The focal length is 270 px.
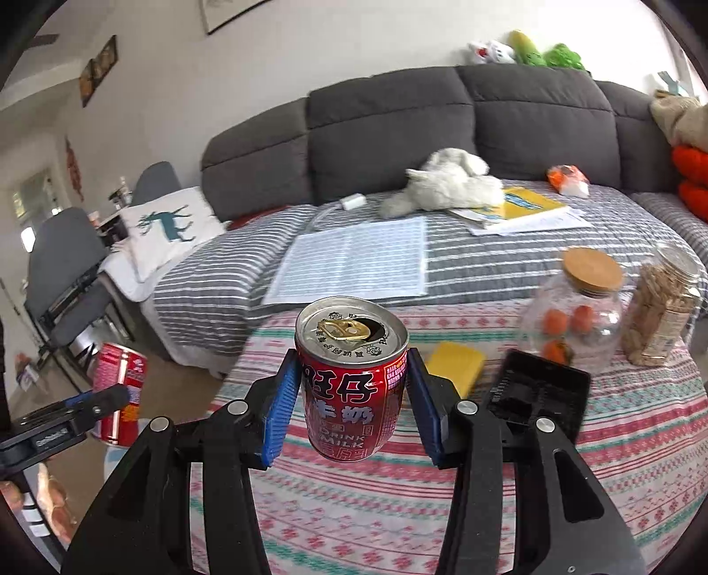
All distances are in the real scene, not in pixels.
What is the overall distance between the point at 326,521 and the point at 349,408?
20.5 centimetres

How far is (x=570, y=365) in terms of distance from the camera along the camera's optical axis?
0.758ft

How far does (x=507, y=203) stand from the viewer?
1.676 ft

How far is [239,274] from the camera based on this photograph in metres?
0.58

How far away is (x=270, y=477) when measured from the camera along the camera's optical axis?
0.24m

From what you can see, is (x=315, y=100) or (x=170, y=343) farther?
(x=315, y=100)

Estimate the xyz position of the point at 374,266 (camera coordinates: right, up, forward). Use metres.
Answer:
(0.032, 0.038, 0.449)

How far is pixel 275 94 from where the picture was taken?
0.93m

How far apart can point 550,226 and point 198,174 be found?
1560mm

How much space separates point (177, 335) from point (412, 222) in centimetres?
73.2

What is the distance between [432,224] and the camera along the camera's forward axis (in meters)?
0.50

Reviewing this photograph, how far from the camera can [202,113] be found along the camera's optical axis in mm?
1028

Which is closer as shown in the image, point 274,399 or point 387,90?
point 274,399

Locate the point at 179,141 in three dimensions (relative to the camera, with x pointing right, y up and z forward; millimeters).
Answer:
(-986, 831, 1138)

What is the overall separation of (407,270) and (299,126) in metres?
0.77

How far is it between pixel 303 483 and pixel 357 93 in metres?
1.02

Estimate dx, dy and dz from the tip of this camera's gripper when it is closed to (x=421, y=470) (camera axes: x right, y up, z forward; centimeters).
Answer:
(6.3, -13.8, 8.8)

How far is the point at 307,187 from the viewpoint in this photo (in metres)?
0.90

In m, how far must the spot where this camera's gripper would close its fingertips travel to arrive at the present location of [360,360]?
0.04

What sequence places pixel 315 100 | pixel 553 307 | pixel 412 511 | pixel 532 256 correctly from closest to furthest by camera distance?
pixel 412 511
pixel 553 307
pixel 532 256
pixel 315 100

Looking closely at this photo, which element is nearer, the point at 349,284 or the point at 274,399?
the point at 274,399

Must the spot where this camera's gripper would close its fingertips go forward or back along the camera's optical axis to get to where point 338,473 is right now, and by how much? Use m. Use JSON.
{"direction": "forward", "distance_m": 0.103}

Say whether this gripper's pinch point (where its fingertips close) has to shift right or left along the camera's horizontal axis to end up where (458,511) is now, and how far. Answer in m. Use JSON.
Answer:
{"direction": "right", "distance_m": 0.020}

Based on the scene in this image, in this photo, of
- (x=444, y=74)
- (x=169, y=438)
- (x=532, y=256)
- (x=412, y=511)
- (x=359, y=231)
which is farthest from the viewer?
(x=444, y=74)

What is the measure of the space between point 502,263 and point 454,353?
17.7cm

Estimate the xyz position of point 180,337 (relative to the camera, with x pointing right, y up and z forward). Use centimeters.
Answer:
(-53.3, -14.8, 70.5)

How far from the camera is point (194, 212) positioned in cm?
87.0
